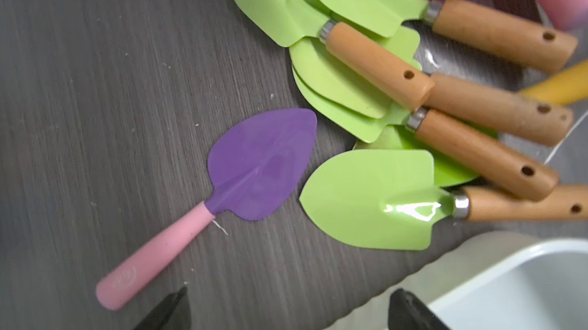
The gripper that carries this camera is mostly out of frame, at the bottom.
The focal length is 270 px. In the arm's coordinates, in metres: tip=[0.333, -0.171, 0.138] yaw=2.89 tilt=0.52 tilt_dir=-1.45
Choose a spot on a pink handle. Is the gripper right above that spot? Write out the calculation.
Pink handle: at (157, 253)
Spot straight below the gripper: (314, 227)
Offset right in the image ≈ -0.122 m
Offset up in the image ≈ -0.018 m
Image right, in the arm's axes = (cos(yaw), sin(yaw)) = (cos(2.89), sin(2.89)) = (-0.969, 0.249)
Image up, in the arm's axes = (-sin(yaw), cos(yaw)) = (-0.249, -0.969)
Move = offset right * image right + offset up * image up = -0.122 * (-0.969, 0.249) + (-0.018) * (-0.249, -0.969) = (0.123, -0.013) m
Goal = tip + move = (0.333, -0.171) + (0.123, -0.013) = (0.456, -0.184) m
Length of the move = sqrt(0.123^2 + (-0.013)^2) = 0.124 m
Lined up (within 0.02 m)? 0.124 >= 0.02, so no
